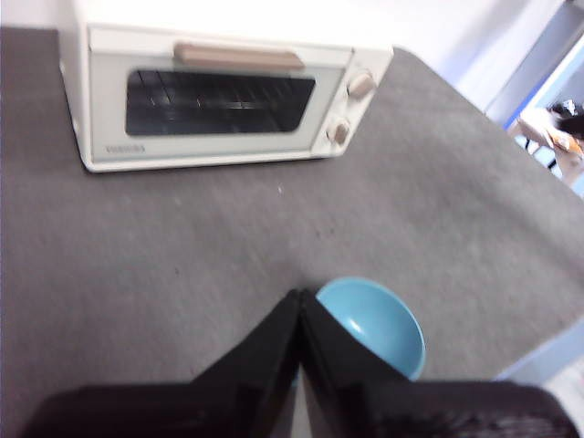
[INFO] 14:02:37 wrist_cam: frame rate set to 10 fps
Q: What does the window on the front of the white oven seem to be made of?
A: It seems to be made of dark glass.
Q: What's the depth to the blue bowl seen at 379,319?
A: 463 millimeters.
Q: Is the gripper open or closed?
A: Closed, or nearly so
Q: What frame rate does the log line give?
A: The log line gives a frame rate of 10 fps.
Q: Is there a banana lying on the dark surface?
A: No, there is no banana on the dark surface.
